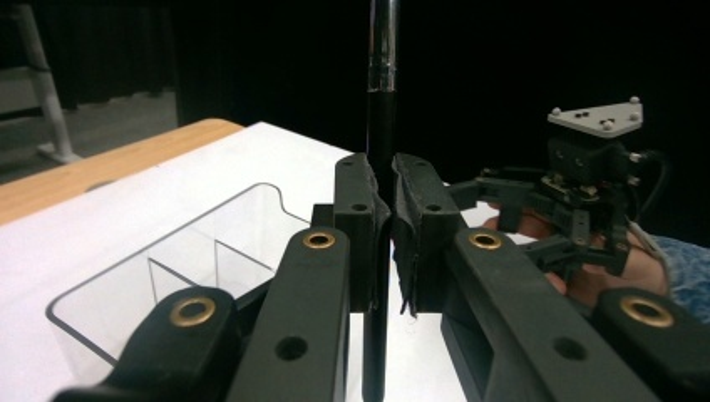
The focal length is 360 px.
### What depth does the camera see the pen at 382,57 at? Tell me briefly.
9.7 cm, roughly.

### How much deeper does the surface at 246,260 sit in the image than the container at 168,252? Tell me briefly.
Close to 2.9 cm.

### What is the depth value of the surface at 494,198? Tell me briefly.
Approximately 30.6 cm.

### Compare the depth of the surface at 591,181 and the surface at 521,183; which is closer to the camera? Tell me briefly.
The surface at 591,181 is closer to the camera.

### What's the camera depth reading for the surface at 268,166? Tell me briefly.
About 46.8 cm.

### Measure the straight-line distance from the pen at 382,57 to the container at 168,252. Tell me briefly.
approx 14.3 cm

